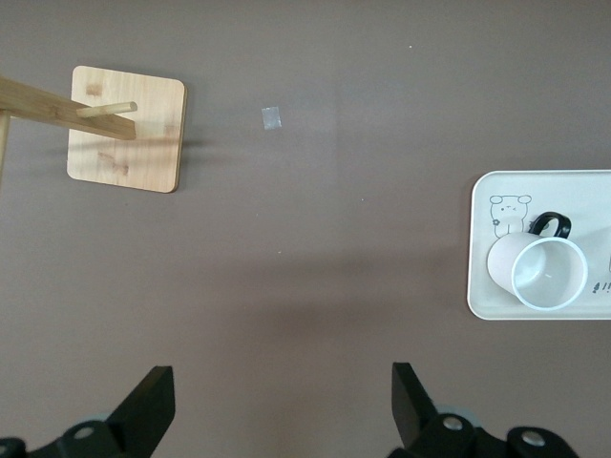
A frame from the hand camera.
The small pale scrap near [272, 116] - right of the hand or not? -> no
how far ahead along the gripper direction is the small pale scrap near [272, 116] -> 38.0 centimeters
Using the camera on the wrist, should the hand be nudged up or down to point right at the small pale scrap near [272, 116]? -> up
